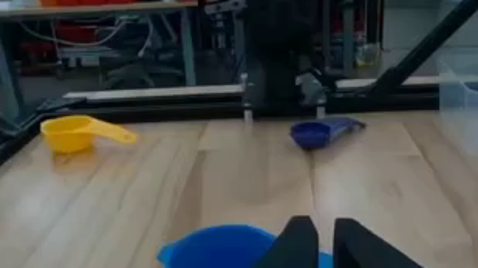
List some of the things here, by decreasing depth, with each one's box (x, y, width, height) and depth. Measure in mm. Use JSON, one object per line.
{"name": "red storage bin", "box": [54, 23, 42, 20], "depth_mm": 3491}
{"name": "office chair", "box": [101, 14, 83, 74], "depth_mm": 3416}
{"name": "yellow measuring cup", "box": [40, 115, 98, 38], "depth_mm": 649}

